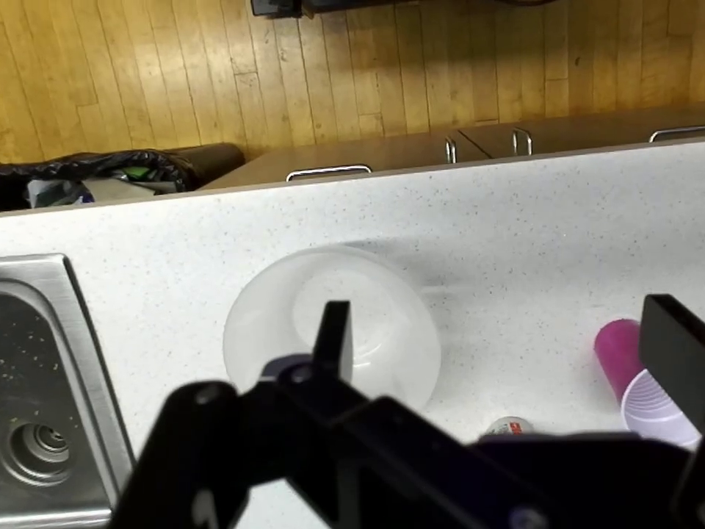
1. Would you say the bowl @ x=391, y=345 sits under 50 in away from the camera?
Yes.
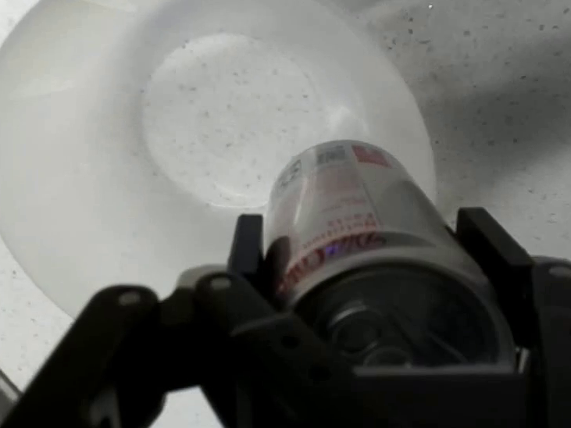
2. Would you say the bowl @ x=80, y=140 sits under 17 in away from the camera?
Yes.
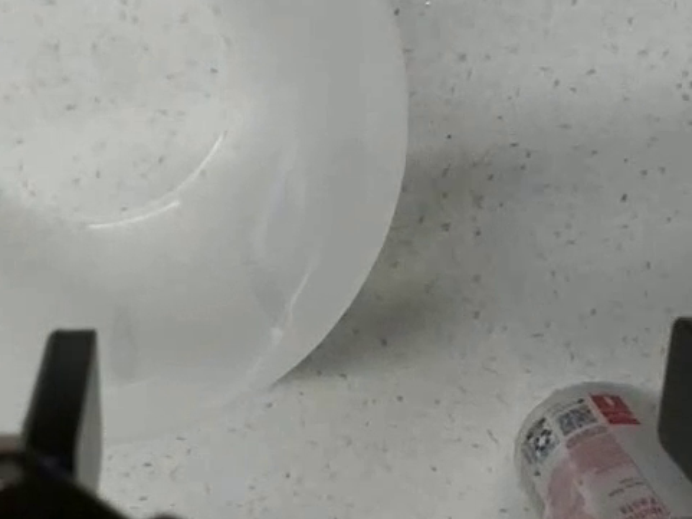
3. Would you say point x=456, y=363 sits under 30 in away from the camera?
Yes.
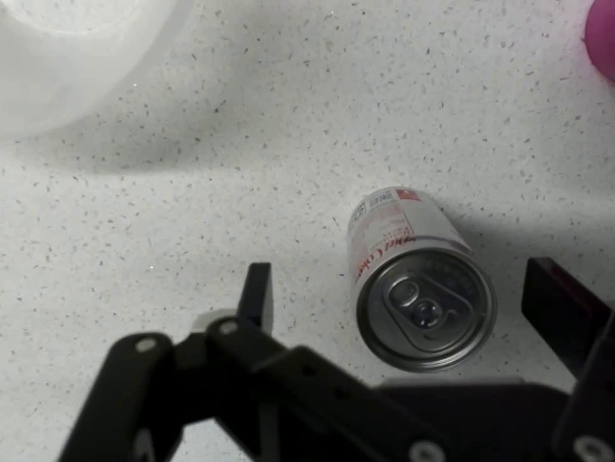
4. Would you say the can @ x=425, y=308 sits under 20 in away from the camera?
Yes.
